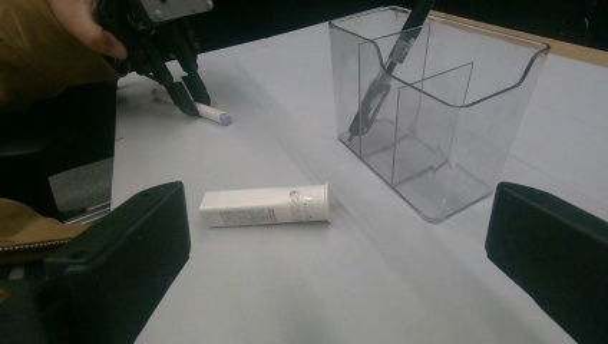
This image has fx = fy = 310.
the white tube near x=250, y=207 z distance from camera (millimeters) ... 206
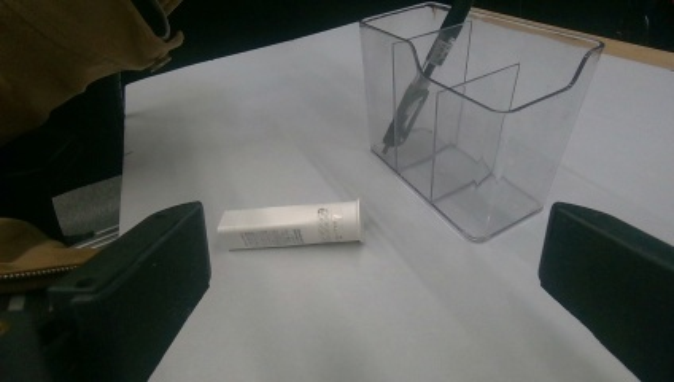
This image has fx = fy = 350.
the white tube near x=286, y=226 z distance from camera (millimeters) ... 205
